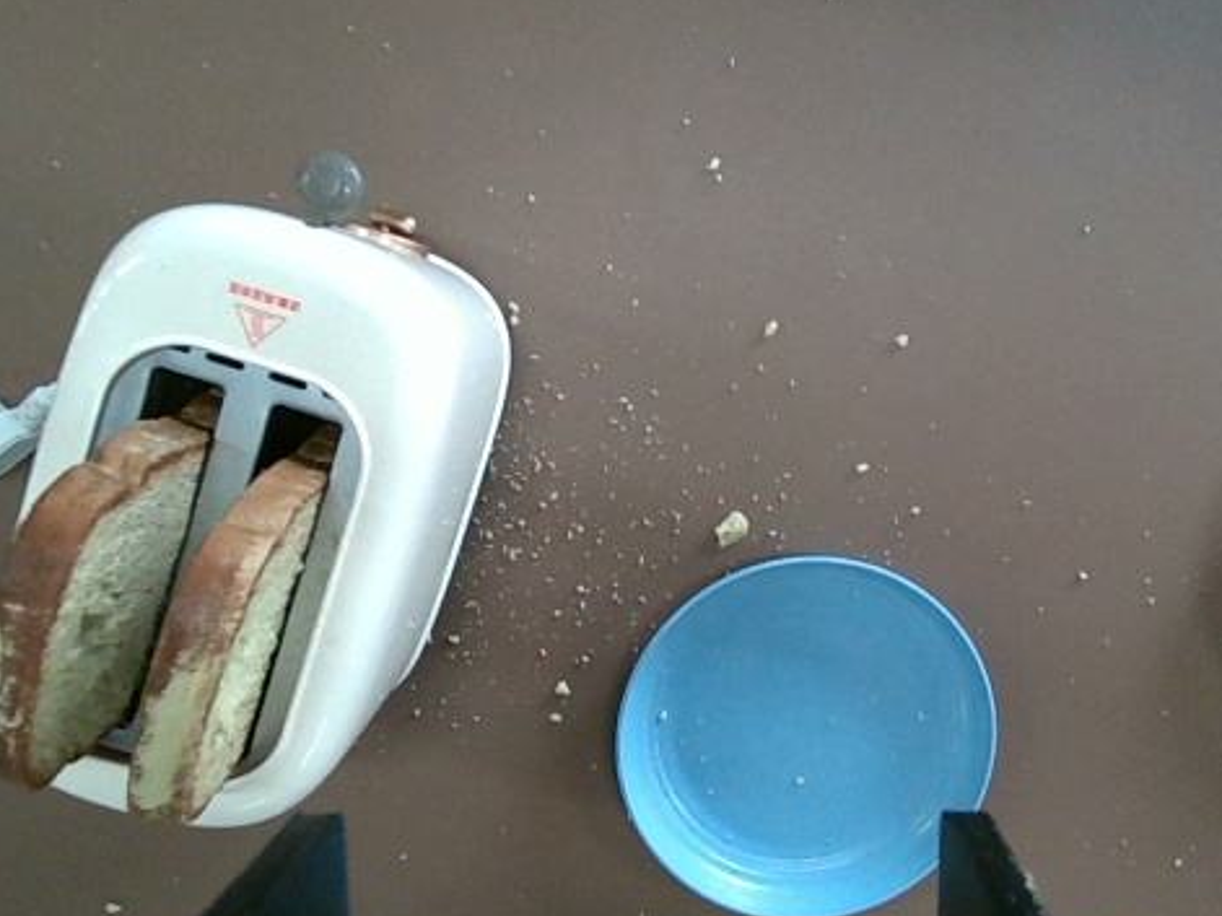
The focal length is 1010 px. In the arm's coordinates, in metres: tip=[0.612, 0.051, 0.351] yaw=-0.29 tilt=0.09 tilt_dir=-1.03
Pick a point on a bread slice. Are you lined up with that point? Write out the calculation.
Bread slice: at (68, 621)
Going straight down, the gripper lands at: (643, 472)
Error right in the picture ≈ -0.165 m
Error up in the picture ≈ -0.001 m
Picture right, in the arm's axes = (cos(yaw), sin(yaw)) = (cos(-0.29), sin(-0.29)) = (0.958, -0.286)
Picture up, in the arm's axes = (-sin(yaw), cos(yaw)) = (0.286, 0.958)
Move = error right * picture right + error up * picture up = -0.165 * (0.958, -0.286) + (-0.001) * (0.286, 0.958) = (-0.158, 0.046) m
Target = tip + move = (0.612, 0.051) + (-0.158, 0.046) = (0.454, 0.097) m
Distance to move = sqrt((-0.158)^2 + 0.046^2) = 0.165 m
Lined up (within 0.02 m)? 0.165 >= 0.02, so no
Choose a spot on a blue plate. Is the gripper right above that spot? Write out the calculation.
Blue plate: at (808, 714)
Going straight down, the gripper lands at: (643, 472)
Error right in the picture ≈ 0.084 m
Error up in the picture ≈ -0.131 m
Picture right, in the arm's axes = (cos(yaw), sin(yaw)) = (cos(-0.29), sin(-0.29)) = (0.958, -0.286)
Picture up, in the arm's axes = (-sin(yaw), cos(yaw)) = (0.286, 0.958)
Move = error right * picture right + error up * picture up = 0.084 * (0.958, -0.286) + (-0.131) * (0.286, 0.958) = (0.043, -0.150) m
Target = tip + move = (0.612, 0.051) + (0.043, -0.150) = (0.655, -0.099) m
Distance to move = sqrt(0.043^2 + (-0.150)^2) = 0.156 m
Lined up (within 0.02 m)? 0.156 >= 0.02, so no
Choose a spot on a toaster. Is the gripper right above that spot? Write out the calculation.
Toaster: at (323, 323)
Going straight down, the gripper lands at: (643, 472)
Error right in the picture ≈ -0.106 m
Error up in the picture ≈ 0.081 m
Picture right, in the arm's axes = (cos(yaw), sin(yaw)) = (cos(-0.29), sin(-0.29)) = (0.958, -0.286)
Picture up, in the arm's axes = (-sin(yaw), cos(yaw)) = (0.286, 0.958)
Move = error right * picture right + error up * picture up = -0.106 * (0.958, -0.286) + 0.081 * (0.286, 0.958) = (-0.078, 0.108) m
Target = tip + move = (0.612, 0.051) + (-0.078, 0.108) = (0.534, 0.159) m
Distance to move = sqrt((-0.078)^2 + 0.108^2) = 0.133 m
Lined up (within 0.02 m)? 0.133 >= 0.02, so no
